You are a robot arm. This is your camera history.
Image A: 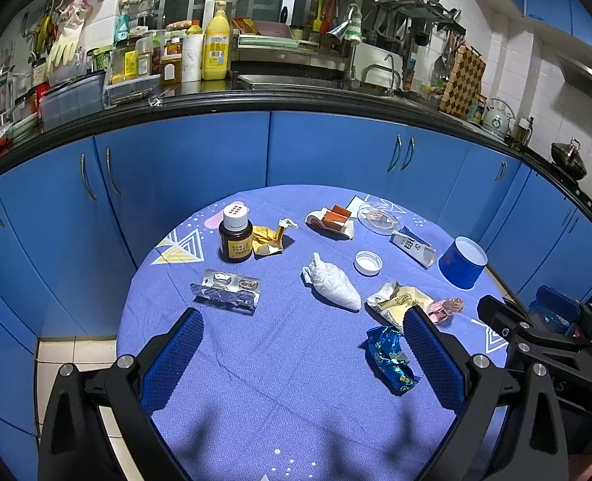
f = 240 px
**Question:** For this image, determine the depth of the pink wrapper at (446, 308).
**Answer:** 26.7 cm.

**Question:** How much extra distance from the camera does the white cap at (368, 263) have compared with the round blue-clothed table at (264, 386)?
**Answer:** 13.7 cm.

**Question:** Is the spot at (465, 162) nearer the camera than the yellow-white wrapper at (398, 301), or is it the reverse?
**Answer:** The yellow-white wrapper at (398, 301).

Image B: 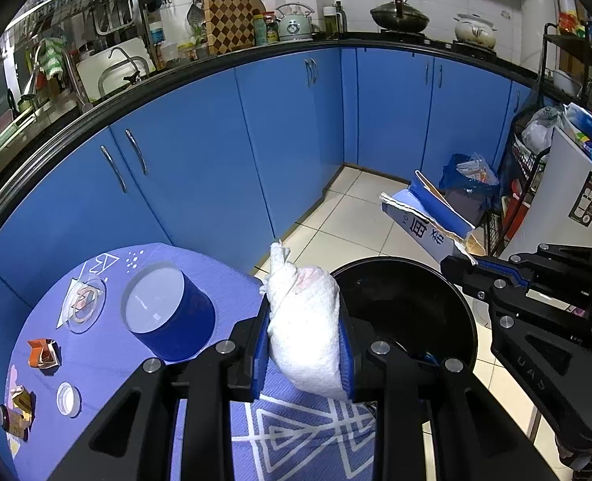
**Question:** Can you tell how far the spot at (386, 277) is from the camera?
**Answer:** 32.8 cm.

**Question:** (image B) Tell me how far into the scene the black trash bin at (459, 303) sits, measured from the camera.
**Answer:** 25.0 cm.

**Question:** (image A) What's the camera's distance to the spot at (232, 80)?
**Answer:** 55.7 cm.

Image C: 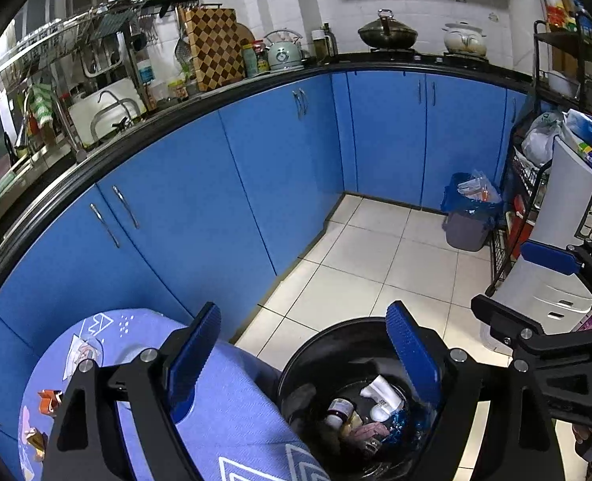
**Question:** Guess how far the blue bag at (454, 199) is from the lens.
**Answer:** 87.9 cm.

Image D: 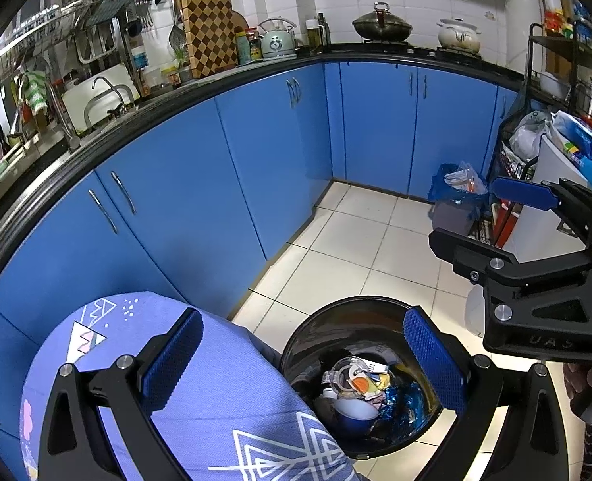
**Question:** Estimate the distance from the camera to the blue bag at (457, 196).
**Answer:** 85.8 cm.

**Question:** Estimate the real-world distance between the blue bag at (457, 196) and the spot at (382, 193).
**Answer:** 53.2 cm.

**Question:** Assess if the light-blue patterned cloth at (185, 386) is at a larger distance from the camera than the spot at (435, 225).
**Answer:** No.

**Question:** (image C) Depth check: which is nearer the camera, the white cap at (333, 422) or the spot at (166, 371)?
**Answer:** The spot at (166, 371).

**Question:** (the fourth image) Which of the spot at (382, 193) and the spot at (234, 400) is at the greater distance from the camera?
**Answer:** The spot at (382, 193).

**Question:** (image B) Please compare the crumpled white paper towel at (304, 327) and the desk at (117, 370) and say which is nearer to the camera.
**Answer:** The crumpled white paper towel.

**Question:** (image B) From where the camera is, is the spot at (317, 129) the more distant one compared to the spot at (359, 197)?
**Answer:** No.

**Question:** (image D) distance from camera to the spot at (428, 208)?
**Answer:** 120.4 cm.

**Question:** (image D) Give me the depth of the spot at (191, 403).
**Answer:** 18.9 cm.

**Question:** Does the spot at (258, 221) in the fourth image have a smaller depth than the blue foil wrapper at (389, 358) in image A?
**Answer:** No.

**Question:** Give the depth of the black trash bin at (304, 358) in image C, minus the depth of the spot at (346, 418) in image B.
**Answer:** 15.3 cm.

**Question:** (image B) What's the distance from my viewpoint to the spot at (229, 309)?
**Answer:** 21.3 cm.

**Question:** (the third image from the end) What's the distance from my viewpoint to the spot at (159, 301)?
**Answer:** 16.8 cm.

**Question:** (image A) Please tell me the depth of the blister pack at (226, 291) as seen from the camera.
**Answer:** 25.5 cm.

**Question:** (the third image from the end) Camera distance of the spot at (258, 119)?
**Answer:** 69.2 cm.

